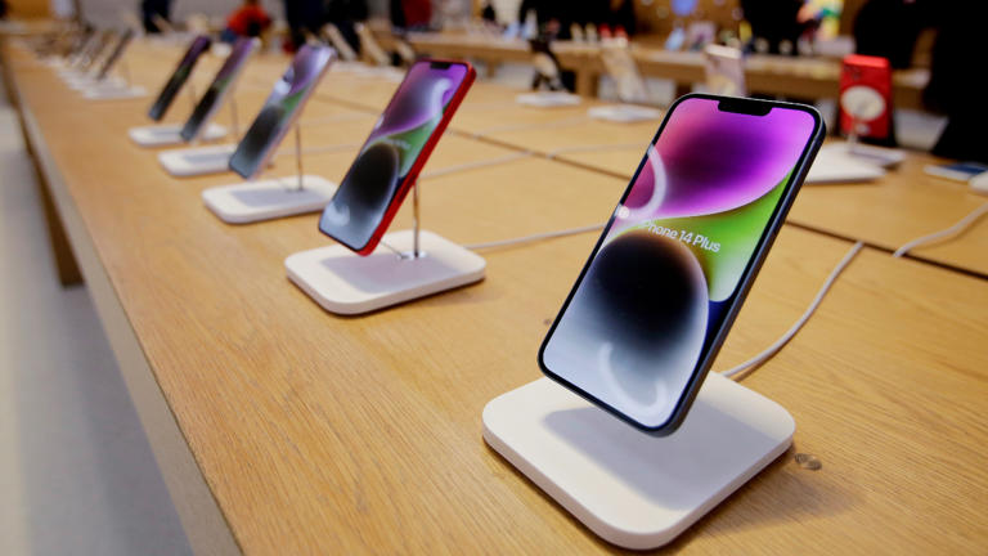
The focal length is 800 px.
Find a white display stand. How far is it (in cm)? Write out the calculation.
Position in the image: (633, 458)
Edge pixels: (484, 438), (785, 451)
Apparent span = √((785 − 484)² + (451 − 438)²) = 301 px
Actual span ≈ 13.6 cm
Depth = focal length × actual span ÷ apparent span = 800 × 13.6 ÷ 301 = 36.1 cm
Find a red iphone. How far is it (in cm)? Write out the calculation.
Position in the image: (396, 152)
Edge pixels: (340, 242), (453, 62)
Apparent span = √((453 − 340)² + (242 − 62)²) = 213 px
Actual span ≈ 14.5 cm
Depth = focal length × actual span ÷ apparent span = 800 × 14.5 ÷ 213 = 54.5 cm
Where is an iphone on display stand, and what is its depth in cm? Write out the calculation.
Position in the image: (664, 331)
Edge pixels: (591, 528), (749, 99)
Apparent span = √((749 − 591)² + (528 − 99)²) = 457 px
Actual span ≈ 20.9 cm
Depth = focal length × actual span ÷ apparent span = 800 × 20.9 ÷ 457 = 36.6 cm
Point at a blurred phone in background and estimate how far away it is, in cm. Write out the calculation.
Position in the image: (866, 99)
Edge pixels: (862, 55), (871, 142)
Apparent span = √((871 − 862)² + (142 − 55)²) = 87 px
Actual span ≈ 11.5 cm
Depth = focal length × actual span ÷ apparent span = 800 × 11.5 ÷ 87 = 105.7 cm
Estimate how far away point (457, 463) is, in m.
0.376
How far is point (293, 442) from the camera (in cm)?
38.9
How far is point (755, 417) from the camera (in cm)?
39.2
